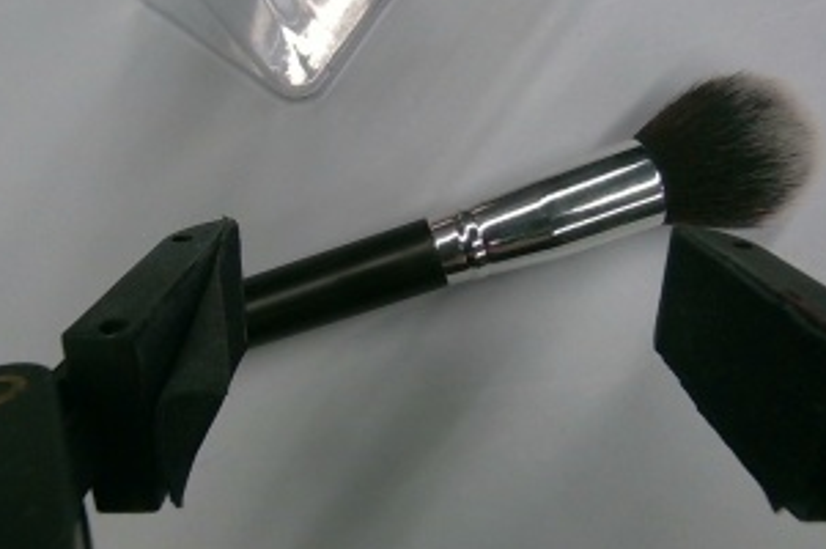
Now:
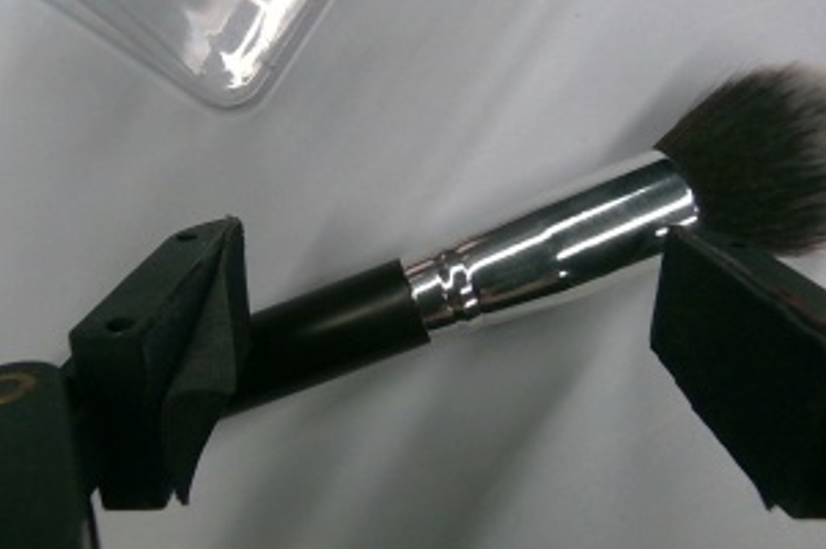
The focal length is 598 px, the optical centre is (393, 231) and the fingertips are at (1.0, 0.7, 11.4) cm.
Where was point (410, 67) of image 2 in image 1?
[442, 70]
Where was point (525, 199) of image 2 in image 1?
[531, 174]
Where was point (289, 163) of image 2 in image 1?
[341, 143]
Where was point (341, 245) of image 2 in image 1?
[379, 208]
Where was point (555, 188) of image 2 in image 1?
[554, 166]
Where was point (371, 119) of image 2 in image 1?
[409, 110]
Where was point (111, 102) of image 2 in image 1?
[203, 92]
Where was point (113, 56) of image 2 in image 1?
[207, 56]
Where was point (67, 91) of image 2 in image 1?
[169, 83]
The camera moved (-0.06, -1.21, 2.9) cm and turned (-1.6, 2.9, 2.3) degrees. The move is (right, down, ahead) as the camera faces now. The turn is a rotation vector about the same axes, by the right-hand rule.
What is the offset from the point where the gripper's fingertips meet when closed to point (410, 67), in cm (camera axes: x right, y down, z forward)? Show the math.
In image 1: (442, 70)
Lens distortion: small
With the camera's turn undone = (442, 70) rotated by (1.6, -2.9, -2.3) degrees = (405, 51)
Shift in y = 51 - 67 = -16 px
Pixels from centre = 51 - 231 = -180 px
Depth = (focal length * move down - pixels from centre * move ahead) / shift = (598 * (-1.21) - (-180) * 2.9) / (-16) = (-723.58 - (-522)) / (-16) = -201.58 / (-16) = 12.6 cm
Right of the camera = (x - centre x) * depth / focal length = (410 - 393) * 12.6 / 598 = 0.4 cm
Down from the camera = (y - centre y) * depth / focal length = (67 - 231) * 12.6 / 598 = -3.5 cm
Offset = (right, down, depth) - fingertips = (0.4, -3.5, 12.6) - (1.0, 0.7, 11.4) = (-0.6, -4.2, 1.2) cm
Between the fingers? no
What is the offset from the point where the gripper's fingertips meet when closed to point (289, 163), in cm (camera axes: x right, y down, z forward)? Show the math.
In image 1: (341, 143)
Lens distortion: small
With the camera's turn undone = (341, 143) rotated by (1.6, -2.9, -2.3) degrees = (306, 128)
Shift in y = 128 - 163 = -35 px
Pixels from centre = 128 - 231 = -103 px
Depth = (focal length * move down - pixels from centre * move ahead) / shift = (598 * (-1.21) - (-103) * 2.9) / (-35) = (-723.58 - (-298.7)) / (-35) = -424.88 / (-35) = 12.1 cm
Right of the camera = (x - centre x) * depth / focal length = (289 - 393) * 12.1 / 598 = -2.1 cm
Down from the camera = (y - centre y) * depth / focal length = (163 - 231) * 12.1 / 598 = -1.4 cm
Offset = (right, down, depth) - fingertips = (-2.1, -1.4, 12.1) - (1.0, 0.7, 11.4) = (-3.1, -2.1, 0.7) cm
Between the fingers? maybe
